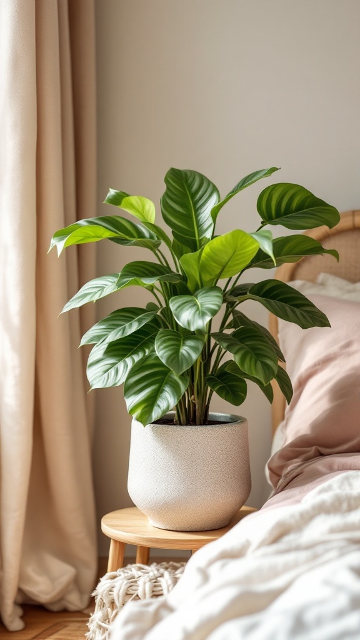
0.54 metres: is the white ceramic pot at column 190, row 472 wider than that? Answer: no
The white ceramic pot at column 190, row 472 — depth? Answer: about 1.93 metres
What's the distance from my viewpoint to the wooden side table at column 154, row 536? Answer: about 1.93 metres
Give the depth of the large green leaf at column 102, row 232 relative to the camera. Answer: about 1.94 metres
